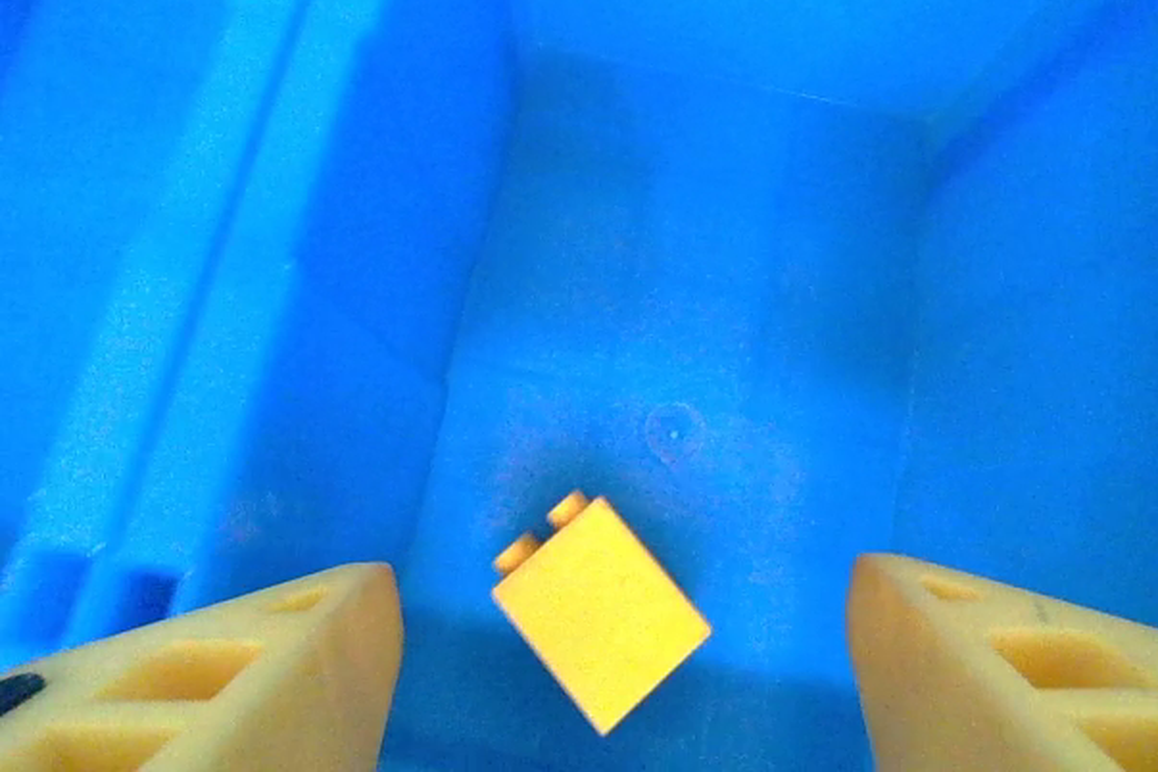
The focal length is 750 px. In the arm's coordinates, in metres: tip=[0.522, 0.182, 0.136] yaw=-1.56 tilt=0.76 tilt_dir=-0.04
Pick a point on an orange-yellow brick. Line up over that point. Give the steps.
Orange-yellow brick: pixel (600, 636)
Spot straight below the gripper: (610, 578)
Gap right in the picture ~ -0.002 m
Gap up in the picture ~ -0.012 m
Picture right, in the arm's axes = (cos(yaw), sin(yaw)) = (cos(-1.56), sin(-1.56)) = (0.011, -1.000)
Picture up, in the arm's axes = (-sin(yaw), cos(yaw)) = (1.000, 0.011)
Move = gap right * picture right + gap up * picture up = -0.002 * (0.011, -1.000) + (-0.012) * (1.000, 0.011) = (-0.012, 0.002) m
Target = tip + move = (0.522, 0.182) + (-0.012, 0.002) = (0.510, 0.184) m
Distance to move = sqrt((-0.012)**2 + 0.002**2) = 0.012 m
Lined up before moving (within 0.02 m)? 0.012 < 0.02, so yes
